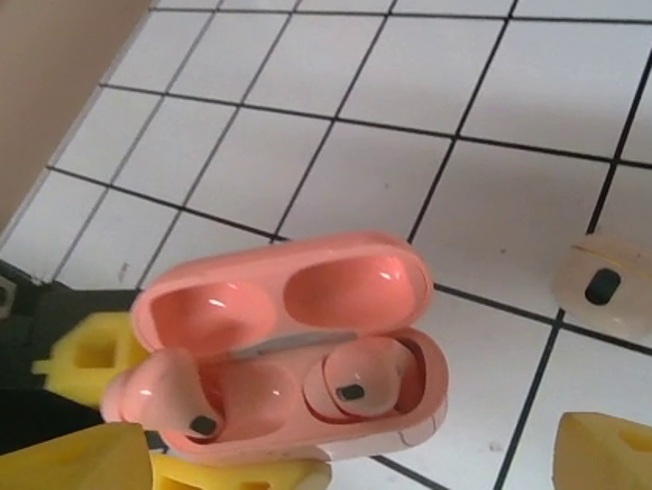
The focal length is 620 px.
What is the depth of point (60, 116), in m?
0.67
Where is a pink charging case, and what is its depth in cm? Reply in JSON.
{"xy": [375, 429], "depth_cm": 11.8}
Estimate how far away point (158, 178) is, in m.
0.52
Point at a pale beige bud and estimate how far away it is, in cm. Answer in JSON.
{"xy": [616, 286], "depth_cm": 29.0}
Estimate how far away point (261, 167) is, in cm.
47.0
